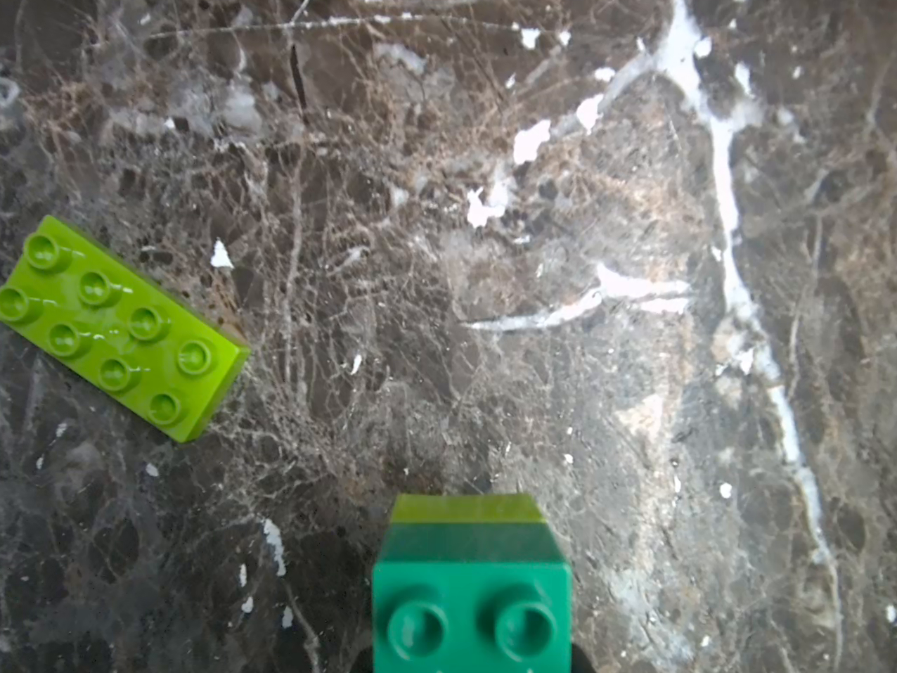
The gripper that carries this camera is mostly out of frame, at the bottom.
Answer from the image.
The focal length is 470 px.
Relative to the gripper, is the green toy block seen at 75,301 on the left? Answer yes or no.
Yes.

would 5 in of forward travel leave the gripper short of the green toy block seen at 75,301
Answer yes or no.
No.

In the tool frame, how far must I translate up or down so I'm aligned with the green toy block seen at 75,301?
2.0 in up.

